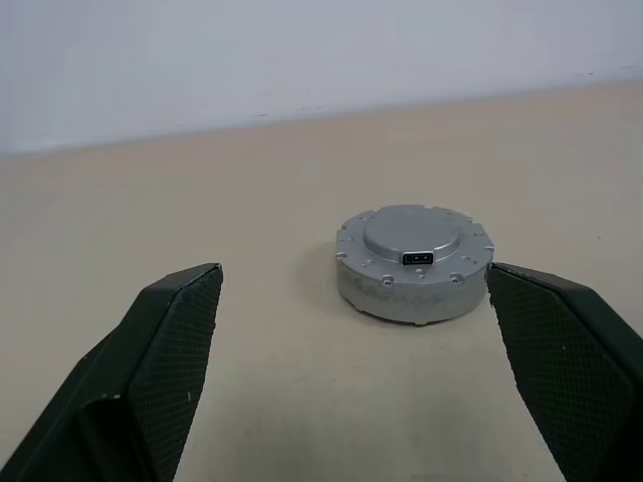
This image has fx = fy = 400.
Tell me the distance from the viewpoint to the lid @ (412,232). Roughly 21.6 cm from the viewpoint.
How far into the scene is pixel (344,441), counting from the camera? It's 15.5 cm away.
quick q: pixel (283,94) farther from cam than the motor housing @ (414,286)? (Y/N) Y
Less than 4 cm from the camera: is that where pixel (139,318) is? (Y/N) N
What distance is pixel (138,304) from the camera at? Depth: 7.2 cm.
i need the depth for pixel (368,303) The depth is 20.9 cm.
